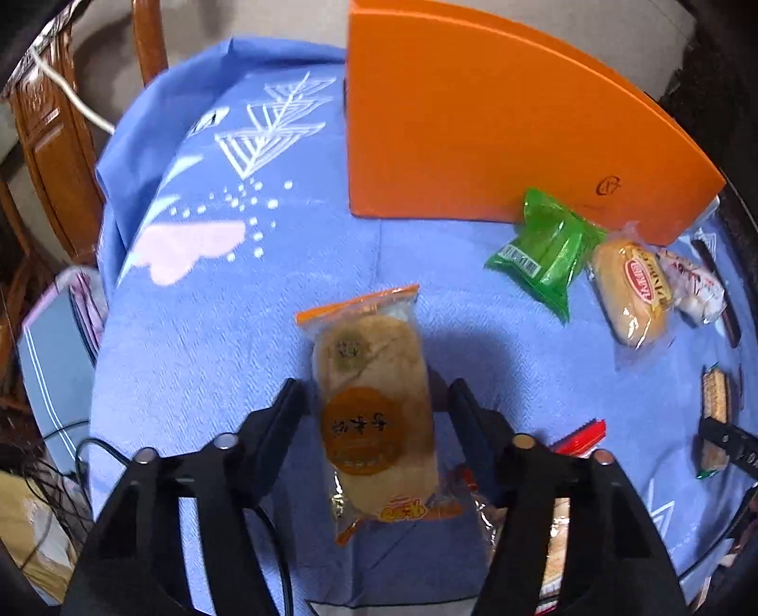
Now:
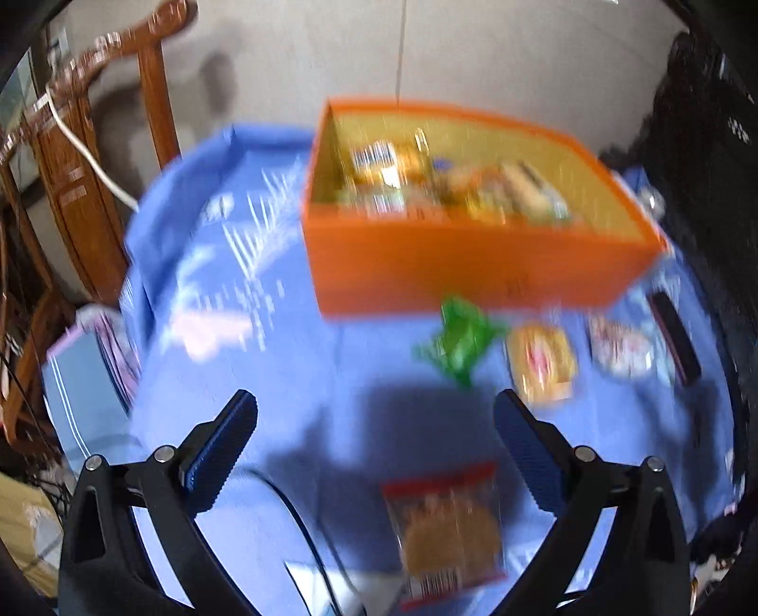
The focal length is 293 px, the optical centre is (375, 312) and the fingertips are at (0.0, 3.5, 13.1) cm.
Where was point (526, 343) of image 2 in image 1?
[625, 258]
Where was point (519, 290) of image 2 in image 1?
[607, 195]
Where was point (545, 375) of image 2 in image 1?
[650, 299]
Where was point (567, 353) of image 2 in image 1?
[662, 278]
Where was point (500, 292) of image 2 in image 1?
[586, 195]
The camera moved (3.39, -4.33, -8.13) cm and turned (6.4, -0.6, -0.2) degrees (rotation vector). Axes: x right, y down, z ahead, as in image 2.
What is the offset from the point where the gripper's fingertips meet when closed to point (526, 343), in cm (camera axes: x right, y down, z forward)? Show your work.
In image 1: (625, 258)
Lens distortion: too large to triangulate
Estimated depth ≈ 21.2 cm
Right of the camera ≈ 12.2 cm
Down from the camera ≈ 2.5 cm
Offset = (right, down, depth) − fingertips = (12.2, 2.5, 21.2) − (0.0, 3.5, 13.1) = (12.2, -1.0, 8.1) cm
Between the fingers? no
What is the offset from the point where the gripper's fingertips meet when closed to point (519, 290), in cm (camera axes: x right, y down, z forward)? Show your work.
In image 1: (607, 195)
Lens distortion: too large to triangulate
Estimated depth ≈ 22.4 cm
Right of the camera ≈ 12.1 cm
Down from the camera ≈ -1.8 cm
Offset = (right, down, depth) − fingertips = (12.1, -1.8, 22.4) − (0.0, 3.5, 13.1) = (12.1, -5.3, 9.3) cm
Between the fingers? no
